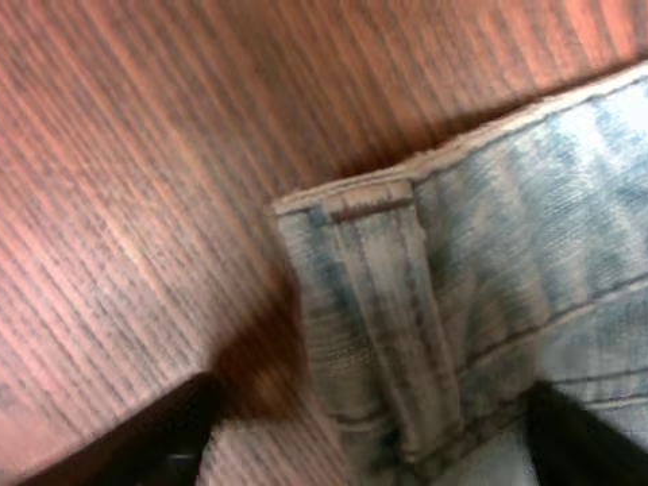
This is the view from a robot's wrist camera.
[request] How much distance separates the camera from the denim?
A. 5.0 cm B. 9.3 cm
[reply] B.
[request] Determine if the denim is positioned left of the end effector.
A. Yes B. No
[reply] B.
